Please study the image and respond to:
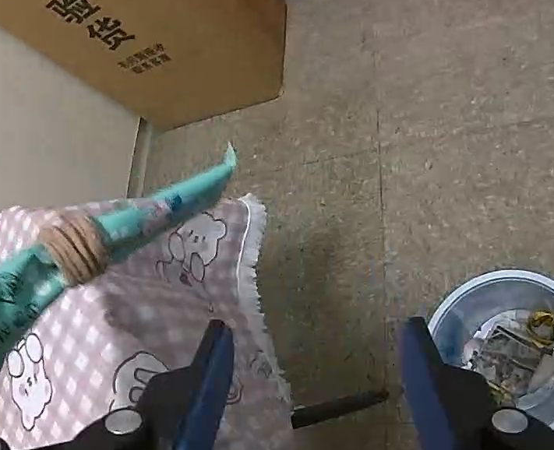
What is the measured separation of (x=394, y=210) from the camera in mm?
1006

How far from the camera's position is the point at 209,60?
1.129m

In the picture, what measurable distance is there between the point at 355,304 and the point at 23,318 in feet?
2.962

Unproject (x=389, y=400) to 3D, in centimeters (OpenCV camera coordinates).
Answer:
(21.8, 35.1, 89.5)

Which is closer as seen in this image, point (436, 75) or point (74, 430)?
point (74, 430)

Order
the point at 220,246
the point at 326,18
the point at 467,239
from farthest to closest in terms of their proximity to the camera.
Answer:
the point at 326,18 > the point at 467,239 > the point at 220,246

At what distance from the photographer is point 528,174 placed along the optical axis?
2.853 feet

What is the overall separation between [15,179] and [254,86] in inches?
25.74

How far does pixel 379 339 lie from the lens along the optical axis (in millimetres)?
944

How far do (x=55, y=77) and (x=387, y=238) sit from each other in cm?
94.0

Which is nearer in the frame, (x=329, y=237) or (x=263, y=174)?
(x=329, y=237)

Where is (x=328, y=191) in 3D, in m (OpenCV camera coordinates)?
(0.118, -0.077, 1.105)

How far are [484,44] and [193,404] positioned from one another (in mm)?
1129

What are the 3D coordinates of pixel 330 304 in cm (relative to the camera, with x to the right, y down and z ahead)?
(11.4, 17.0, 102.2)

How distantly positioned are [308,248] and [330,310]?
0.154m

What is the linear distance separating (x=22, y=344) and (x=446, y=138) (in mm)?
898

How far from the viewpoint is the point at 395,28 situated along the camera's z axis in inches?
44.70

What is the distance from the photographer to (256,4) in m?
1.188

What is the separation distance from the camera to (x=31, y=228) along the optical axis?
43.4cm

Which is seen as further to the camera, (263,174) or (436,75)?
(263,174)

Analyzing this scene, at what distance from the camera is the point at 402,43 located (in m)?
1.112

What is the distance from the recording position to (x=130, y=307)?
381 millimetres

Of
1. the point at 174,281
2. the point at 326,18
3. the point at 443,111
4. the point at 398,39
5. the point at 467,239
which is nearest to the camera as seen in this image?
the point at 174,281
